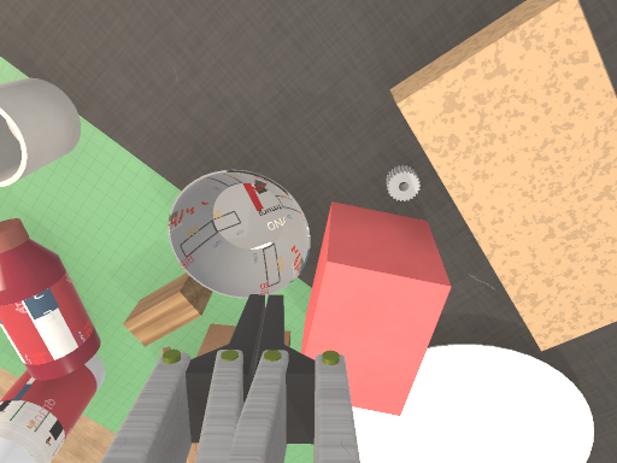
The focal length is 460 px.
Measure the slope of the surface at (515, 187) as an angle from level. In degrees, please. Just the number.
0

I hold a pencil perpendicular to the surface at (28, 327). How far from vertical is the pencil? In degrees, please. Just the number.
17

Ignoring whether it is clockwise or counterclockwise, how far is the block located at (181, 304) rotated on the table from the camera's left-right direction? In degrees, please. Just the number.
34

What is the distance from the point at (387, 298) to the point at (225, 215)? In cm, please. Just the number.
13

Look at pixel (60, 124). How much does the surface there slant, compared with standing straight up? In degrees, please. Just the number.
0

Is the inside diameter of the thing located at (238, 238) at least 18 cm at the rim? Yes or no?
no

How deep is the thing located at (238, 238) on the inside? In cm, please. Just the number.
3

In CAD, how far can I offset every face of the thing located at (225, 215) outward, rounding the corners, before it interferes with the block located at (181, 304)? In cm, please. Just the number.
2

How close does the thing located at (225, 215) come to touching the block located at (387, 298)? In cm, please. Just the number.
1

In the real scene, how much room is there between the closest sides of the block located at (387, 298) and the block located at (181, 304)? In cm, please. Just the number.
7

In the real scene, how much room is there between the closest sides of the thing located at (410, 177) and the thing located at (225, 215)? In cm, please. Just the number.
6

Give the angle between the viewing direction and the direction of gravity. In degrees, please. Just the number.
27

